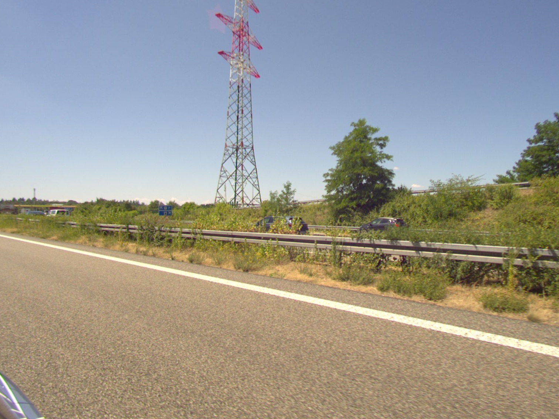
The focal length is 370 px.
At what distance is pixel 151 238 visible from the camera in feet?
50.2

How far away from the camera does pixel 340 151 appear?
132 feet

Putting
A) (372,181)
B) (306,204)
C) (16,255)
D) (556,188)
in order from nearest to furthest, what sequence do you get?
(16,255), (556,188), (372,181), (306,204)

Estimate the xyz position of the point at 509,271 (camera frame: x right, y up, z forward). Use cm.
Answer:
(404, -105, 627)

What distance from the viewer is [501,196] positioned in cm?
3204

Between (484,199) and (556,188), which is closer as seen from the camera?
(556,188)

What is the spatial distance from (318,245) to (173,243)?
6.30m

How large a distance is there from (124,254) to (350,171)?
28804 millimetres

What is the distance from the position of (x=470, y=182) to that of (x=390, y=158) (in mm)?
8248

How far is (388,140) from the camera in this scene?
3897cm

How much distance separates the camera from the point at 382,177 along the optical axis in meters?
40.0

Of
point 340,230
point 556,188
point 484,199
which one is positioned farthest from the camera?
point 484,199

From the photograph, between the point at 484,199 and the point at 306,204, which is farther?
the point at 306,204

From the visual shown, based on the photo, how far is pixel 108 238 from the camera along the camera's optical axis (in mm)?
17451

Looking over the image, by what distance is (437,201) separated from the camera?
105 feet

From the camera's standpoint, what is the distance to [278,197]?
50.6 meters

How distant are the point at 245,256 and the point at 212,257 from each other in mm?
1100

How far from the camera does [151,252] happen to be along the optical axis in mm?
13627

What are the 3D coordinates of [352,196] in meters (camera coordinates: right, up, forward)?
(8.07, 1.33, 40.18)

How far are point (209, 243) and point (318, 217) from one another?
35258 millimetres

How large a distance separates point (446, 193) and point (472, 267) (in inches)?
1131

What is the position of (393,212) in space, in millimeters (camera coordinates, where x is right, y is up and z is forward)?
(11210, -304, 35624)

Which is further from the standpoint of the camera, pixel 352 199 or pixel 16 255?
pixel 352 199
